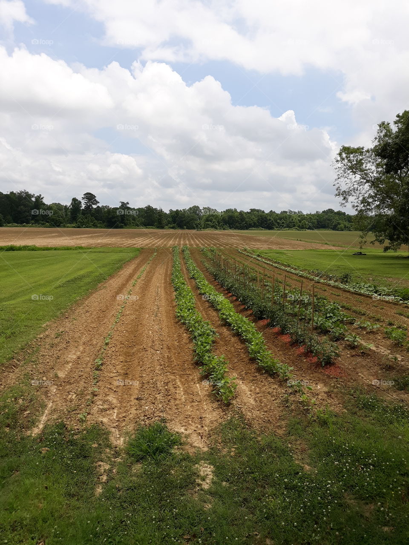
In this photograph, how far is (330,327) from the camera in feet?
41.7

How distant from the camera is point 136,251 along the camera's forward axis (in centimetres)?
4766

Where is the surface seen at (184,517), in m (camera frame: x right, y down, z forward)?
(-0.32, 3.96, 5.06)

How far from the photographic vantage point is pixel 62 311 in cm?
1602

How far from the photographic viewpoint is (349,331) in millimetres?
12500

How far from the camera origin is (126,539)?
4707 mm

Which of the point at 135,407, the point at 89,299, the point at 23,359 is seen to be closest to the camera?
the point at 135,407

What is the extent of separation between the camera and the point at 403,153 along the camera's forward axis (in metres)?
30.1

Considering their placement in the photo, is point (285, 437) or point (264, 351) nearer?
point (285, 437)

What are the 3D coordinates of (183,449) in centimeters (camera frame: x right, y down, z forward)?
(-44, 374, 660)

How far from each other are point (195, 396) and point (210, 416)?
3.46ft

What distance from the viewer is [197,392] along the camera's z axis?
899 centimetres

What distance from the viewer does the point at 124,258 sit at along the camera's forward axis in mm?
38719

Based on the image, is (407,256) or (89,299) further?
(407,256)

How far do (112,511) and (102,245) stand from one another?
54.6m

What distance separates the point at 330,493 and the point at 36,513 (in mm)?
4898

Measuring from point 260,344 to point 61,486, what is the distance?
24.4ft

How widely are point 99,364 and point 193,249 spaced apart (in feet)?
142

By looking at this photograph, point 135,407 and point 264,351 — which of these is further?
point 264,351

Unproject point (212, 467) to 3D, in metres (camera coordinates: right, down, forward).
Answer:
(0.15, 3.81, 6.12)

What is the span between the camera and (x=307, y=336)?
11.6 m

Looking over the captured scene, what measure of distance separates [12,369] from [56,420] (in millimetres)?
3449

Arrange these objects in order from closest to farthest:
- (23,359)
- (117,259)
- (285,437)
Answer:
1. (285,437)
2. (23,359)
3. (117,259)
